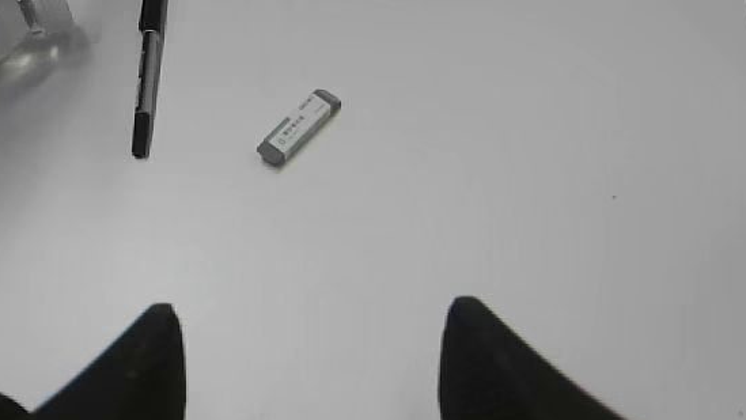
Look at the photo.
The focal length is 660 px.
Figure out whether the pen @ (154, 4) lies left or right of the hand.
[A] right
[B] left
B
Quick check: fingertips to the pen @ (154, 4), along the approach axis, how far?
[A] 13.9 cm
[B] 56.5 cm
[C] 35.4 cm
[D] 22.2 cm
C
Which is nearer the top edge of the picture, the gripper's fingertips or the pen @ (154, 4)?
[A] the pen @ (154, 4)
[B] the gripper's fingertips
A
